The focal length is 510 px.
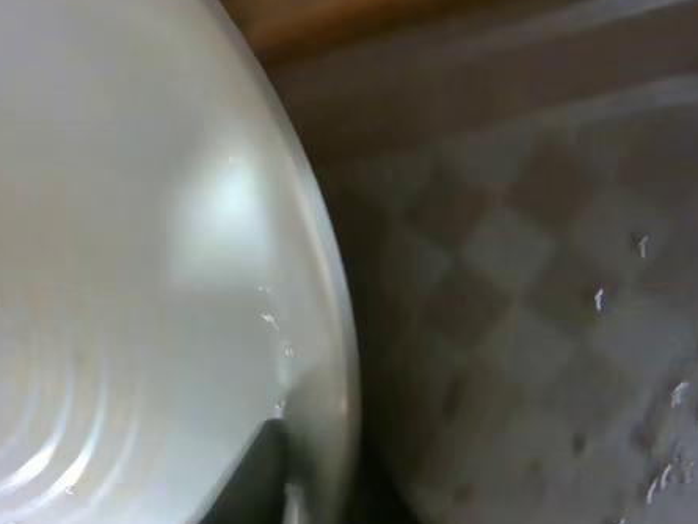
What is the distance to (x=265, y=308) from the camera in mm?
98

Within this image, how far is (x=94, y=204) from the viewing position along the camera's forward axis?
0.10 m

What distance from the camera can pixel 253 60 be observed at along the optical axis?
99 mm

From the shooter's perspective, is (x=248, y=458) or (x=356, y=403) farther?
(x=356, y=403)

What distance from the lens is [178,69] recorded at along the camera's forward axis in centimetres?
9.5

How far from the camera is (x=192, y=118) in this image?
9.6 cm

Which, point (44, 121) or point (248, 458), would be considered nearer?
point (248, 458)

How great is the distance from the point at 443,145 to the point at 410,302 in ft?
0.10

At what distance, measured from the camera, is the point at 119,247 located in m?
0.10

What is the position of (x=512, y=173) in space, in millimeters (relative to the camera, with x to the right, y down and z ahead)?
(29, -16, 93)

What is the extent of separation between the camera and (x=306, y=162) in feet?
0.32

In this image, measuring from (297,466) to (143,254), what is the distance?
52mm

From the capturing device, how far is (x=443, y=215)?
9.6 cm

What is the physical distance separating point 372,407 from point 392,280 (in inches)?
1.00

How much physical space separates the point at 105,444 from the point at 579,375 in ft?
0.32

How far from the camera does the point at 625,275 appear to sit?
90 mm

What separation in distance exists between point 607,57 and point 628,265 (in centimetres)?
3.6

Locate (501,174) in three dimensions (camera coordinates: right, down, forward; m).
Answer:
(0.027, -0.016, 0.093)

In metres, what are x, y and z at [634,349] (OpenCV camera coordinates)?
(0.049, 0.015, 0.090)

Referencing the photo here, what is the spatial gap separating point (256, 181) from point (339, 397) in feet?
0.14
